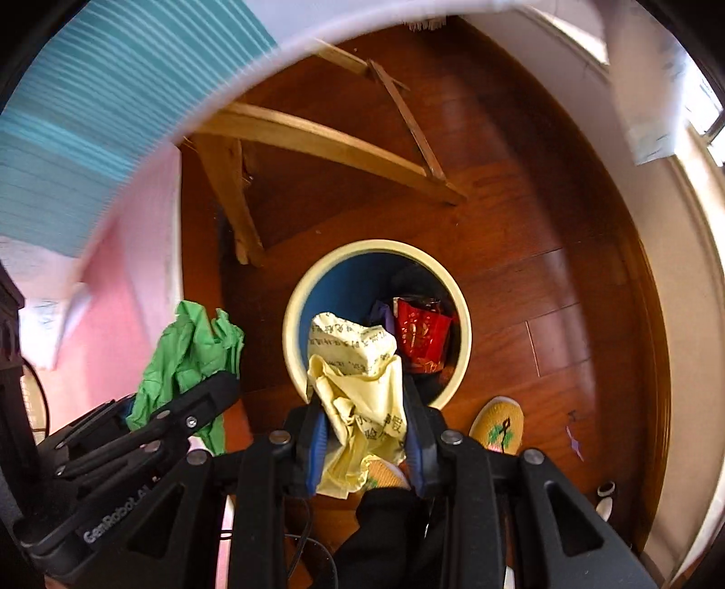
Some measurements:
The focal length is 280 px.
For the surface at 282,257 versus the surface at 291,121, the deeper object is the surface at 282,257.
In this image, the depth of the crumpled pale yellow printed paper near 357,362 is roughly 10.0 cm.
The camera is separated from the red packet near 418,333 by 48.9 cm.
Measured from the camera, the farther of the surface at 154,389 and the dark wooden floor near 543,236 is the dark wooden floor near 543,236.
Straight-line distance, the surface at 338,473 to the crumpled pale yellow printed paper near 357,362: 4.7 cm.
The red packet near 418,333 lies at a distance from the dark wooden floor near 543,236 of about 34.3 cm.
